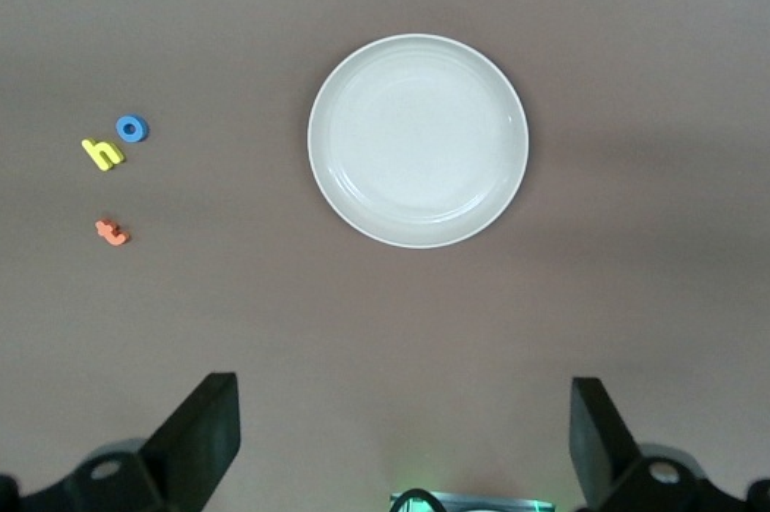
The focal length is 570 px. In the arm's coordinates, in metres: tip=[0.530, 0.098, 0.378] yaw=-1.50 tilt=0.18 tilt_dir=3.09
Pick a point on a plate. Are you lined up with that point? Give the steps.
Plate: pixel (419, 129)
Where the gripper would land: (439, 130)
Error right in the image ≈ -0.018 m
Error up in the image ≈ 0.000 m
Image right, in the arm's axes = (cos(yaw), sin(yaw)) = (cos(-1.50), sin(-1.50)) = (0.071, -0.997)
Image up, in the arm's axes = (-sin(yaw), cos(yaw)) = (0.997, 0.071)
Move = error right × image right + error up × image up = -0.018 × (0.071, -0.997) + 0.000 × (0.997, 0.071) = (-0.001, 0.018) m
Goal = tip + move = (0.530, 0.098) + (-0.001, 0.018) = (0.529, 0.116) m
Length of the move = √((-0.001)² + 0.018²) = 0.018 m
Lined up (within 0.02 m)? 0.018 < 0.02, so yes
